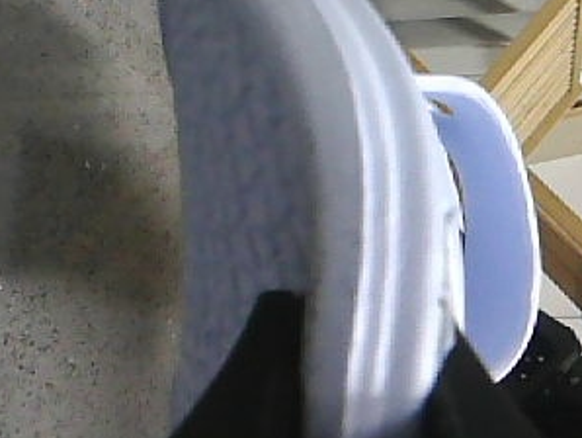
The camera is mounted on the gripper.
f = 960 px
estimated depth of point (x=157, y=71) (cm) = 52
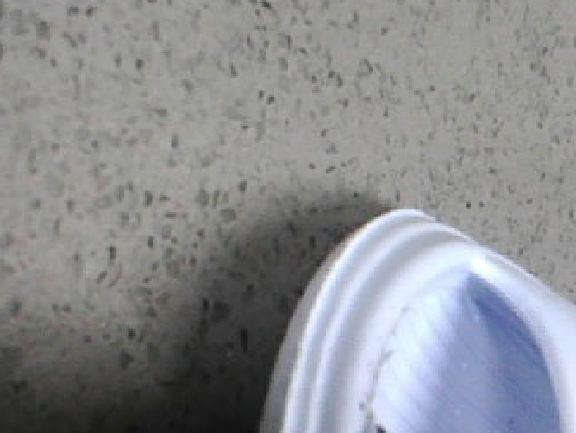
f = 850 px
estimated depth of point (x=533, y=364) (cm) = 14
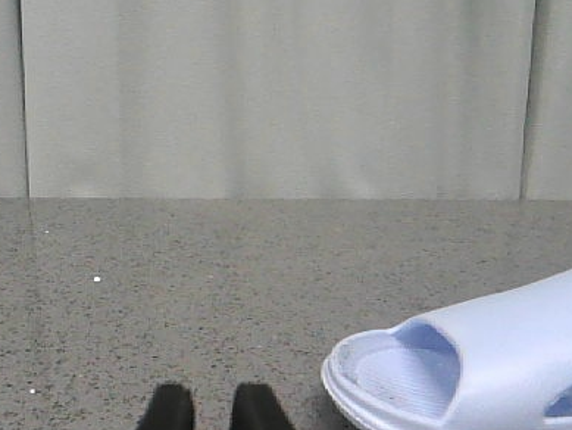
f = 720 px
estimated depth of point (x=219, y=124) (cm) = 63
